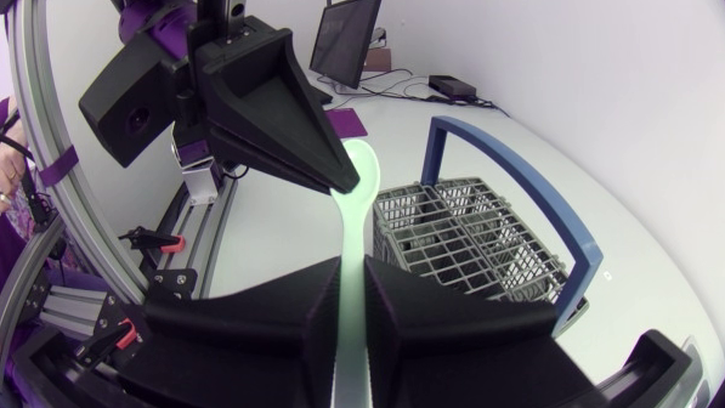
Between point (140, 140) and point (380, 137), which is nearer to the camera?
point (140, 140)

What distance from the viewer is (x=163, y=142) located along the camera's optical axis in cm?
161.7

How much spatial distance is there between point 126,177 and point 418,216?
1.72 meters

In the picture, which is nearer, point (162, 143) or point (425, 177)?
point (425, 177)

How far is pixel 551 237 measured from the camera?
403 millimetres

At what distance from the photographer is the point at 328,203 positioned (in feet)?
1.62

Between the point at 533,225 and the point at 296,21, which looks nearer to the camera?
the point at 533,225

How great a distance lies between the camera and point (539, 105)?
718 mm

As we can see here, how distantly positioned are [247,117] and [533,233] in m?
0.27

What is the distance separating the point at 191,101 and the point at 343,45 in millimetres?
1062

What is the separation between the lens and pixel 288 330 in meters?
0.04

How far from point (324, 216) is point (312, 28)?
8.056ft

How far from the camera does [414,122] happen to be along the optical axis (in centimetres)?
81.8

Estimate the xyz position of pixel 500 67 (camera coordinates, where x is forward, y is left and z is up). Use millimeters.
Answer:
(851, -525, 505)

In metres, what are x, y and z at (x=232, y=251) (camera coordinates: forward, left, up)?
(0.399, 0.205, -0.078)

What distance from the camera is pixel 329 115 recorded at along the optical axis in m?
0.86

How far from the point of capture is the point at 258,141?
0.375ft
